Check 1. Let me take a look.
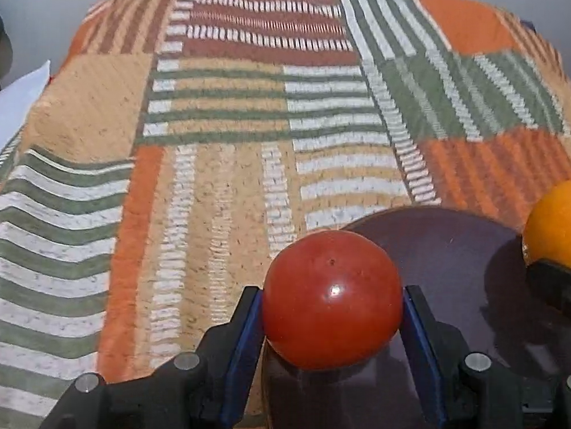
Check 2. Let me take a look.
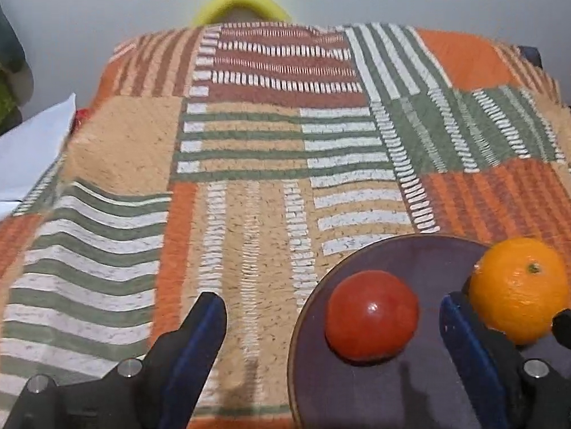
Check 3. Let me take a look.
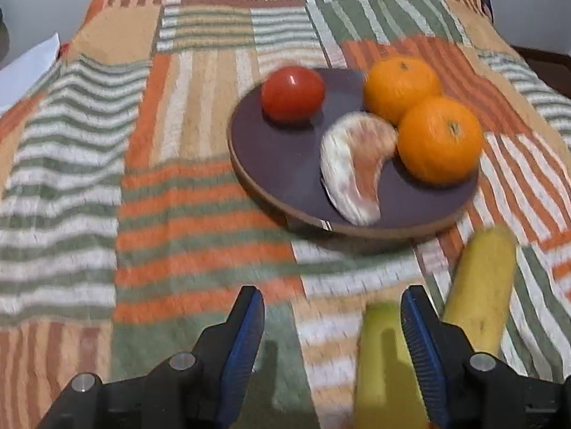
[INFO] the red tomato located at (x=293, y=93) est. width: 1.9 inches.
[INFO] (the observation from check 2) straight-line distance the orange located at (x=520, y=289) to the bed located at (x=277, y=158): 9.0 inches.
